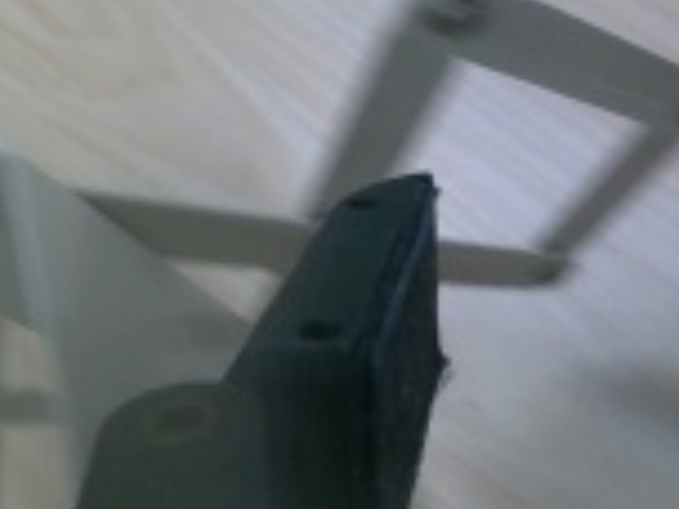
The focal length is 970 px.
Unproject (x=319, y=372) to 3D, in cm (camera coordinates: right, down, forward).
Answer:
(-0.1, 0.9, 7.4)

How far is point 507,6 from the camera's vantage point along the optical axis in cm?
12.1

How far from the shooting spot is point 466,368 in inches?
10.13

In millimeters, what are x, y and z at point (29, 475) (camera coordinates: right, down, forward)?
(-80, 58, 288)

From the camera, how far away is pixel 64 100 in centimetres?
33.1

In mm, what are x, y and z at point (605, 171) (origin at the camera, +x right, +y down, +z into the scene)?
(49, -15, 174)

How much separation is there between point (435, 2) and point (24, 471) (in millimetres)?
213

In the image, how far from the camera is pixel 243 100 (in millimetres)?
310

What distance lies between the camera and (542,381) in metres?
0.249

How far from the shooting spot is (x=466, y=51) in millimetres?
128

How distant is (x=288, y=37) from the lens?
313 millimetres

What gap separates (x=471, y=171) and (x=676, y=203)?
5.9 cm

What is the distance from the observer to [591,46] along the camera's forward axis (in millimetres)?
132

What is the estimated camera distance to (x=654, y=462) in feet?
0.765
